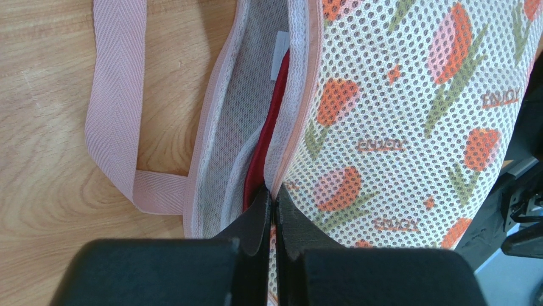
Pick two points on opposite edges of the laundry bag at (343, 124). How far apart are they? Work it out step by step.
Real size ~ 21.8 cm
Opposite edges: (86, 124), (513, 124)
Apparent size = 513 - 86 = 427 px
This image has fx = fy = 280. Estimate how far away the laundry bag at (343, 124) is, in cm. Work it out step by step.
Distance = focal length * real size / apparent size = 280 * 21.8 / 427 = 14.3 cm
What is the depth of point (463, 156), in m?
0.153
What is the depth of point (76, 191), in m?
0.118
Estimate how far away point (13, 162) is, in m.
0.105
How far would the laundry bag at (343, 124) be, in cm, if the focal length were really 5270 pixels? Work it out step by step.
Distance = focal length * real size / apparent size = 5270 * 21.8 / 427 = 269.1 cm
